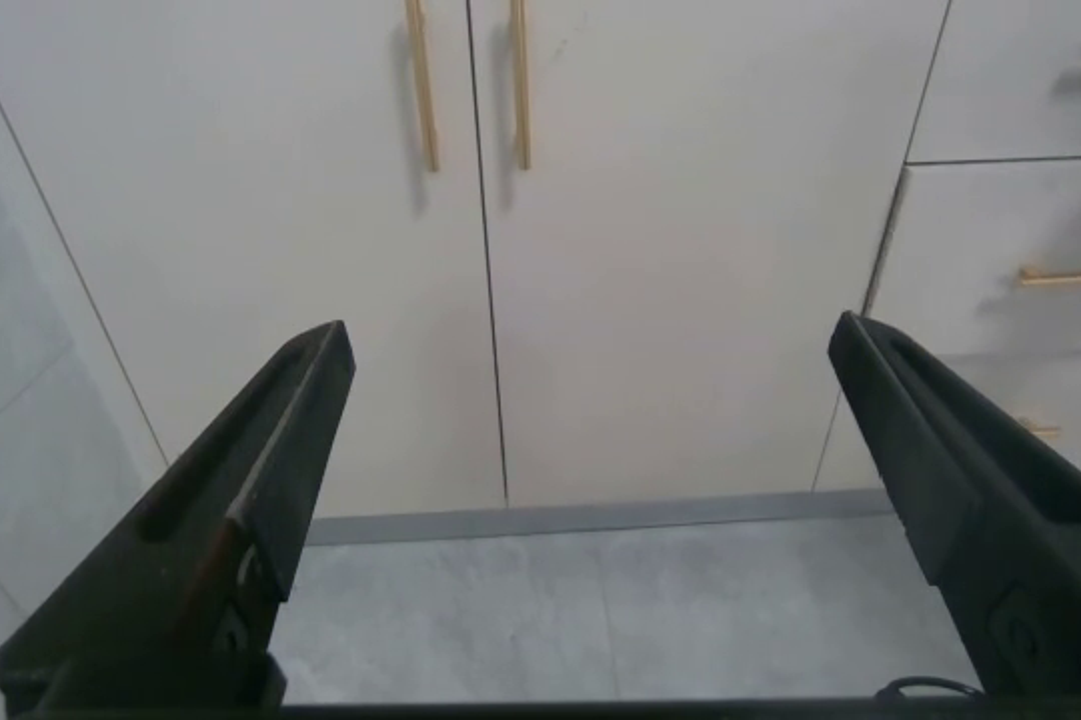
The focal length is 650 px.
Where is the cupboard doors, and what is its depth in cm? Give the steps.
Pixel: (469, 241)
Opposite edges: (75, 265), (482, 234)
Span in pixels = √((482 - 75)² + (265 - 234)²) = 408 px
Actual span ≈ 39.0 cm
Depth = focal length · actual span / span in pixels = 650 · 39.0 / 408 = 62.1 cm
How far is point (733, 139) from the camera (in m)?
0.603
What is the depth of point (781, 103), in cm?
58.7
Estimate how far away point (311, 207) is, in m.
0.605
